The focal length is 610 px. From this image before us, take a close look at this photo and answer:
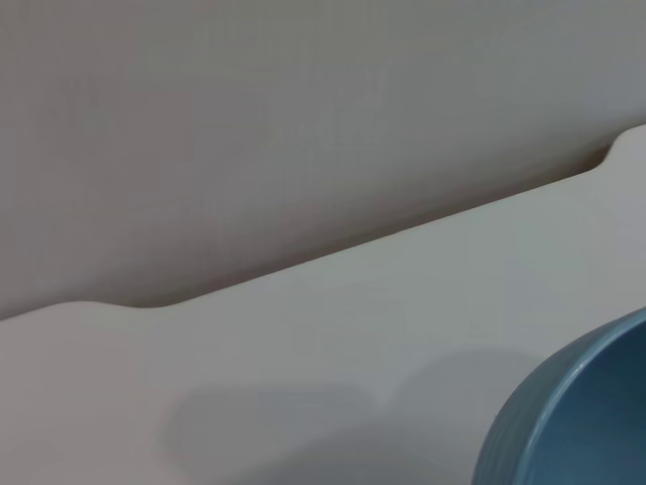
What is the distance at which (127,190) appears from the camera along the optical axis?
1.052ft

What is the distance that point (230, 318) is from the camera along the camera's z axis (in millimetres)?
359

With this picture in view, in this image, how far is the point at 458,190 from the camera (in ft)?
1.482

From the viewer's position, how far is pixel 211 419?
31.9cm

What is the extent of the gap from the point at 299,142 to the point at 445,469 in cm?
18.8

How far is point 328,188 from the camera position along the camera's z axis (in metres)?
0.388

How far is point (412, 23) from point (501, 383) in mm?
194

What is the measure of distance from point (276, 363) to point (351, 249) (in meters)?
0.095

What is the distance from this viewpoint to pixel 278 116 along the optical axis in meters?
0.323

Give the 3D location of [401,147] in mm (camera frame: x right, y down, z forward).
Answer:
(53, -62, 385)

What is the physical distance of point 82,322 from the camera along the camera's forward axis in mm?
353

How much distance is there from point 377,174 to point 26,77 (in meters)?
0.215

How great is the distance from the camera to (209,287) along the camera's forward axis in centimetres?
41.4

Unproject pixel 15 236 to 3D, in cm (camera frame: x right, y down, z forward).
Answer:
(-15.2, -0.4, 31.4)

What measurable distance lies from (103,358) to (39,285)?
56 mm

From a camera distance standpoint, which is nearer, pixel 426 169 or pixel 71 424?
pixel 71 424

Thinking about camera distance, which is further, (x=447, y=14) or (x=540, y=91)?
(x=540, y=91)

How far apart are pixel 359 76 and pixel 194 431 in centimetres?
20.3

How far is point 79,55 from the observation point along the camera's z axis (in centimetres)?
25.3

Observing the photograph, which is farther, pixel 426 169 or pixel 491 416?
pixel 426 169

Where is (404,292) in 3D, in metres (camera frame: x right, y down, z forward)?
(0.053, 0.029, 0.373)
